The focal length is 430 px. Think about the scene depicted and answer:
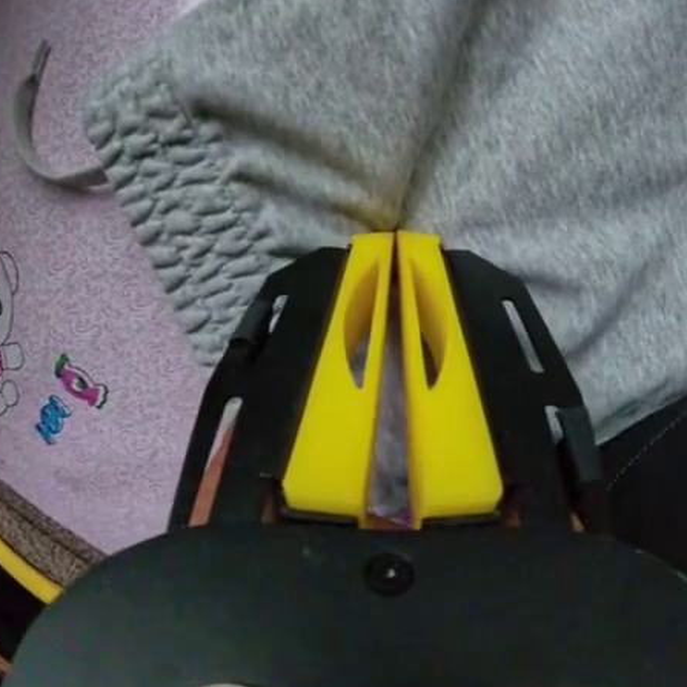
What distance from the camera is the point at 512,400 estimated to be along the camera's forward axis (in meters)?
0.079

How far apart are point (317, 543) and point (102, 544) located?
1.086ft

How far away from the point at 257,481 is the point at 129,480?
24.3 centimetres

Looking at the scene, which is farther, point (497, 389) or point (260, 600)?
point (497, 389)

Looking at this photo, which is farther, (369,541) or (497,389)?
(497,389)

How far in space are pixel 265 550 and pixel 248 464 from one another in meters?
0.019

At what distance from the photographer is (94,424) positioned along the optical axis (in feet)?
0.856

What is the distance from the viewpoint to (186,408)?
0.238 meters

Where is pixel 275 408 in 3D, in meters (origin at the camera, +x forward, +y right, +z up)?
(0.081, -0.013, -0.012)

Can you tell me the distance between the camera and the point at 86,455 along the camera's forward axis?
270mm

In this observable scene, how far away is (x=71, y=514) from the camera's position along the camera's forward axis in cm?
29.5

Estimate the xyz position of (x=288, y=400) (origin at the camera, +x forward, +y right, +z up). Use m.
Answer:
(0.082, -0.010, -0.011)

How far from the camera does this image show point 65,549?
29.2cm

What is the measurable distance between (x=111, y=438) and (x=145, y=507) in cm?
5.3

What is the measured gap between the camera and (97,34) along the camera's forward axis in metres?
0.150

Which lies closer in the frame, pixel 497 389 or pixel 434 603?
pixel 434 603

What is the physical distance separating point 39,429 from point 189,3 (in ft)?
0.970

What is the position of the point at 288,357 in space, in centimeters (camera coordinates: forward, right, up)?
(8.9, -1.1, -0.3)

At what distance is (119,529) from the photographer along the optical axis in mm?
286

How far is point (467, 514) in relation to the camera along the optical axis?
67mm

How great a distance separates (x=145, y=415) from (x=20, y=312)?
0.377 ft
